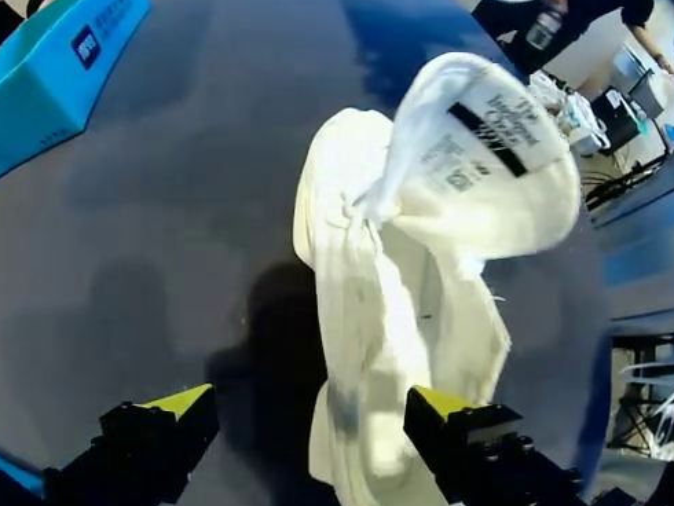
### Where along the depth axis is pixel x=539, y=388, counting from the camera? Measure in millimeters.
Roughly 213 mm.

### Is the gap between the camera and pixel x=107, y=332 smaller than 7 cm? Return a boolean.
false

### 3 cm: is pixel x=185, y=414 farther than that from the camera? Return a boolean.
true

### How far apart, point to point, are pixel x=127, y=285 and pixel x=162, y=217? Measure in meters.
About 0.065 m apart.

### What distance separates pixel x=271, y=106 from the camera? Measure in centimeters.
About 25.9 cm from the camera.

